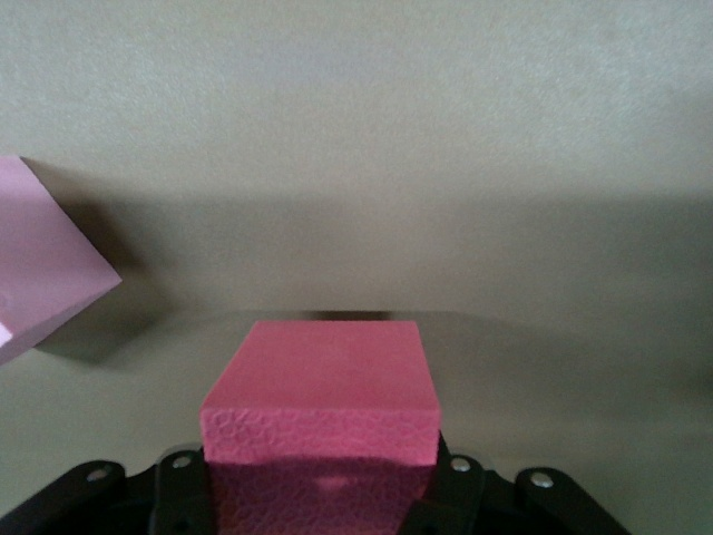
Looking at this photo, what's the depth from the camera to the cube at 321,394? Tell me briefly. 4.5 inches from the camera.
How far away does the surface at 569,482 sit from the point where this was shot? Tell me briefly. 4.2 inches.
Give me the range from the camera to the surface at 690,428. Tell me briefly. Somewhere near 7.7 inches.
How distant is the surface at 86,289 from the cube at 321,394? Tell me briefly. Close to 4.3 inches.
